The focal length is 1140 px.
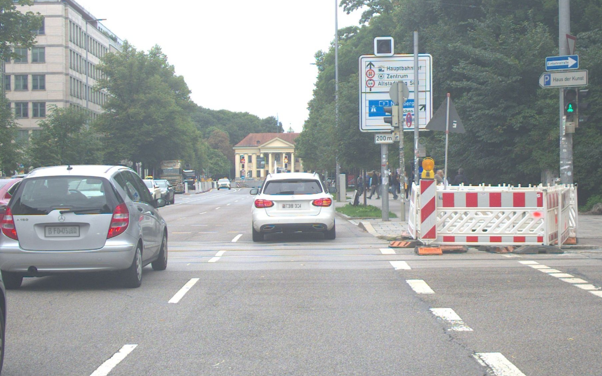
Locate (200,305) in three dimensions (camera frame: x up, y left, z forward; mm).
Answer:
(-1300, 1121, 12762)

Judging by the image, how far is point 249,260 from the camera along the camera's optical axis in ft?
63.5

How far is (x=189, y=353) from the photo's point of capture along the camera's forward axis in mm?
9474

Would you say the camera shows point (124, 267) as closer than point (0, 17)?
Yes

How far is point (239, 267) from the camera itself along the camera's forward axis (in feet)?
58.5

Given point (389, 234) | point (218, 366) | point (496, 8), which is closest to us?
point (218, 366)

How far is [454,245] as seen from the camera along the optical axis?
1986cm

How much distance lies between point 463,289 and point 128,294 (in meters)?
4.18

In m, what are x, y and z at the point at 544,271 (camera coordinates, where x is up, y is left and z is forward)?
(-1.20, -3.52, 16.52)

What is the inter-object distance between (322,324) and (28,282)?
4364 millimetres

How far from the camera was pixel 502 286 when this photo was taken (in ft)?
48.5

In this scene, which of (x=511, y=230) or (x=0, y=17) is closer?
(x=511, y=230)

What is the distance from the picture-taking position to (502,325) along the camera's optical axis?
11.2m

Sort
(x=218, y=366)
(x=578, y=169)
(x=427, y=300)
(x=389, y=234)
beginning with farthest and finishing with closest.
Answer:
(x=578, y=169) → (x=389, y=234) → (x=427, y=300) → (x=218, y=366)

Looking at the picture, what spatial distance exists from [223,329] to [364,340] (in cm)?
140

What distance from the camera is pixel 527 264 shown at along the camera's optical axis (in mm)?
17797

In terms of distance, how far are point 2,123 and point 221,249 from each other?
40.6 meters

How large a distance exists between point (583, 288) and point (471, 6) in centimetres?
3436

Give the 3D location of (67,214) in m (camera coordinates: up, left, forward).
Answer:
(-0.32, 2.78, 13.64)

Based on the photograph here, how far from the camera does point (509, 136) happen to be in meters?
40.9

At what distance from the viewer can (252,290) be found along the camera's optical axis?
569 inches

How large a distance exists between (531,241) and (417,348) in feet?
33.6

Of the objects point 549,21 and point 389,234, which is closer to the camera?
point 389,234
